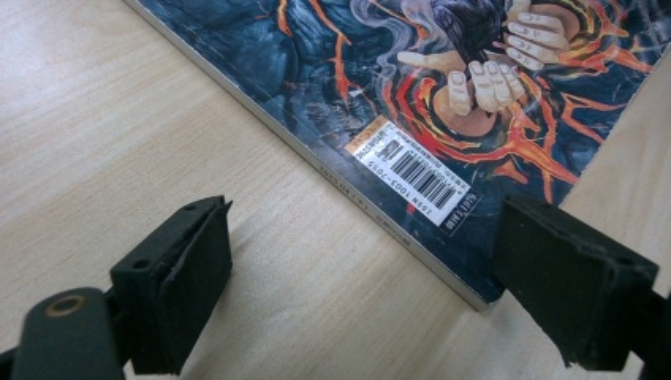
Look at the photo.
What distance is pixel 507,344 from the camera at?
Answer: 10.1 cm, roughly.
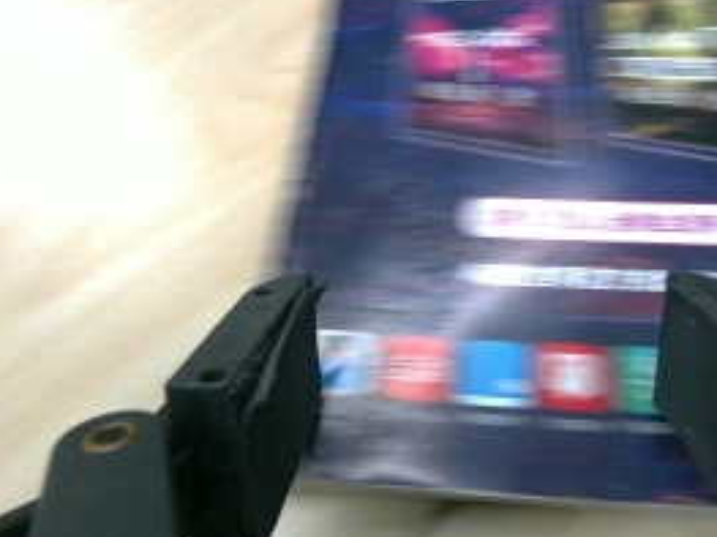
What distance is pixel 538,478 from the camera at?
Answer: 10.4 cm, roughly.
